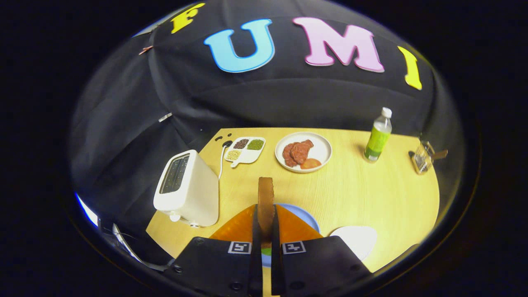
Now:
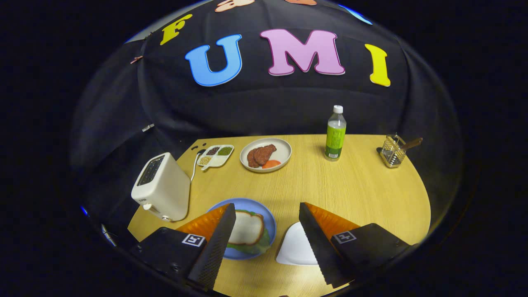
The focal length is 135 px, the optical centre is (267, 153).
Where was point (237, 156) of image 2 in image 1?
[271, 152]
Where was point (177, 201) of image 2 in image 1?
[207, 207]
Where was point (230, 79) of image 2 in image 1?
[261, 65]
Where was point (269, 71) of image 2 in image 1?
[306, 60]
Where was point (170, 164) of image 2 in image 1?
[197, 165]
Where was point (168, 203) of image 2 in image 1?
[198, 211]
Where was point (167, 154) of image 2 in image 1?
[193, 152]
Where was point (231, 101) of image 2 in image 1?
[262, 89]
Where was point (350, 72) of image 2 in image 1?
[387, 71]
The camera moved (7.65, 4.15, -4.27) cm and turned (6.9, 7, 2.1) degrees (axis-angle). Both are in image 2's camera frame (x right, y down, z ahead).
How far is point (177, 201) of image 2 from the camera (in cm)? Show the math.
Match in image 1: (207, 207)
Lens distortion: too large to triangulate
Depth by eye ≈ 30.4 cm
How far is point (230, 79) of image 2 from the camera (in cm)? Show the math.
Match in image 1: (261, 65)
Lens distortion: too large to triangulate
Depth by eye ≈ 53.2 cm
